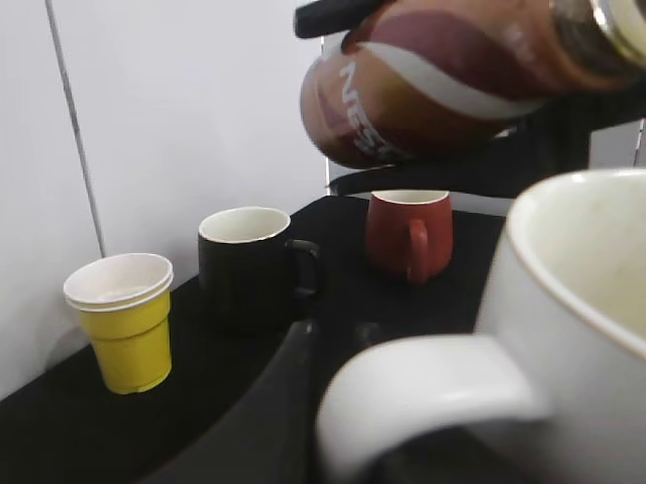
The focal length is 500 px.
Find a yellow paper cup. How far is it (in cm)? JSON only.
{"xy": [120, 324], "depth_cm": 34.0}
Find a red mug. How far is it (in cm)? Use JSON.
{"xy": [410, 231], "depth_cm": 48.2}
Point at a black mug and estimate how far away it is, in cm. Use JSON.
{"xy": [248, 262], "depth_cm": 41.3}
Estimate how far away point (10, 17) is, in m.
0.34
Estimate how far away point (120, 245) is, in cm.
44.3
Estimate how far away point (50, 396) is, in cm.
36.3
